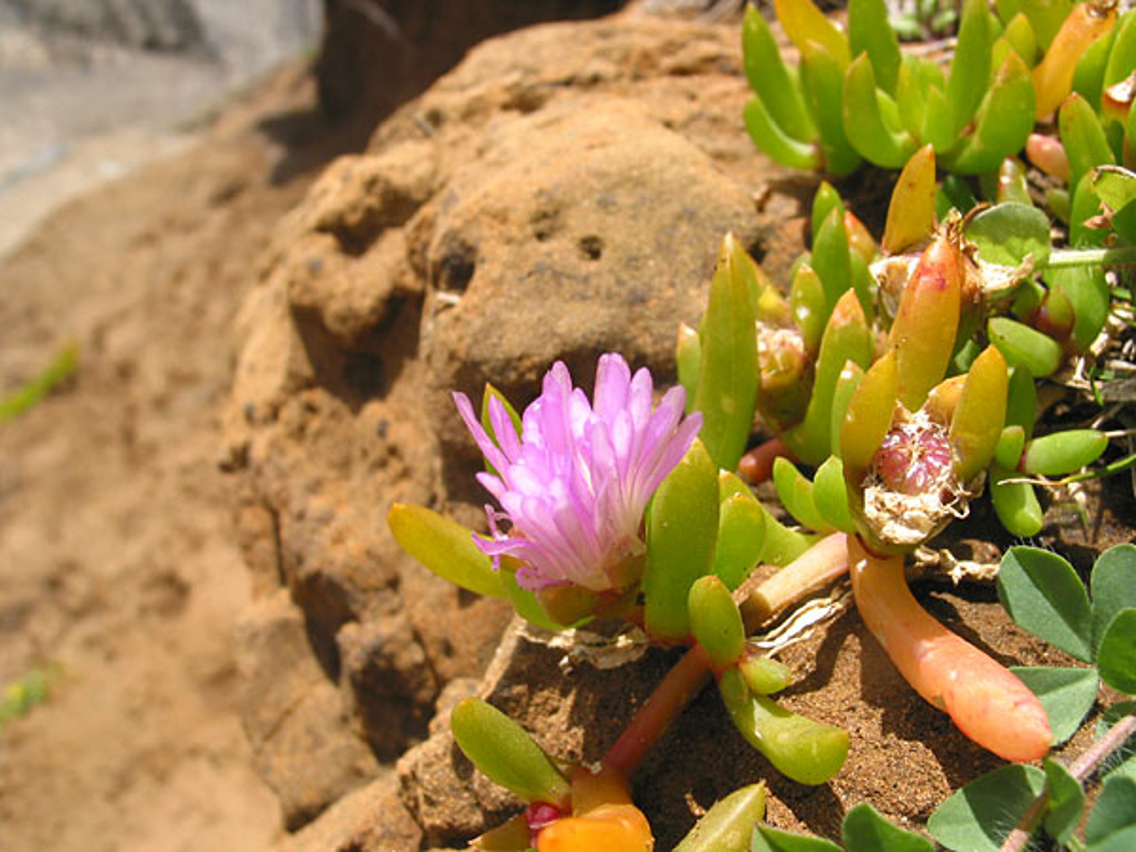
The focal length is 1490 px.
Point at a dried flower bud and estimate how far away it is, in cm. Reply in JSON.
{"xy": [913, 483], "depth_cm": 16.0}
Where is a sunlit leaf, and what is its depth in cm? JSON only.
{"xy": [1047, 599], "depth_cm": 15.6}
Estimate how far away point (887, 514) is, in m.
0.16
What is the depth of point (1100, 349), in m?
0.19
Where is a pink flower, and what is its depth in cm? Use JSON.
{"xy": [580, 474], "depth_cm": 15.8}
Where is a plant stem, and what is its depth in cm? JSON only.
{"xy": [699, 661], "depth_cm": 17.1}
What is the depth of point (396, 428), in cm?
24.1
